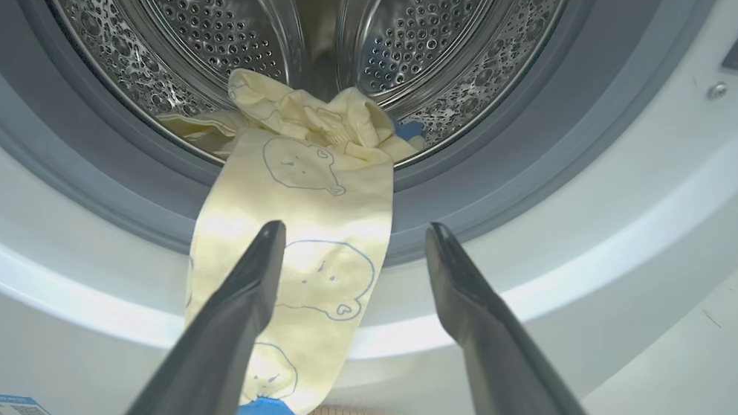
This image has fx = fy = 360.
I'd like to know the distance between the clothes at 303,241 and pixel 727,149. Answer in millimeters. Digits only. 236
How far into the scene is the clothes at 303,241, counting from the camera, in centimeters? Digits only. 21.3
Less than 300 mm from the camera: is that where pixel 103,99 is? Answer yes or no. yes
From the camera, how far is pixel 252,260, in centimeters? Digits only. 8.9
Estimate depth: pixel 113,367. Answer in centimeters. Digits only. 25.6
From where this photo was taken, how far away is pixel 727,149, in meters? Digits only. 0.193
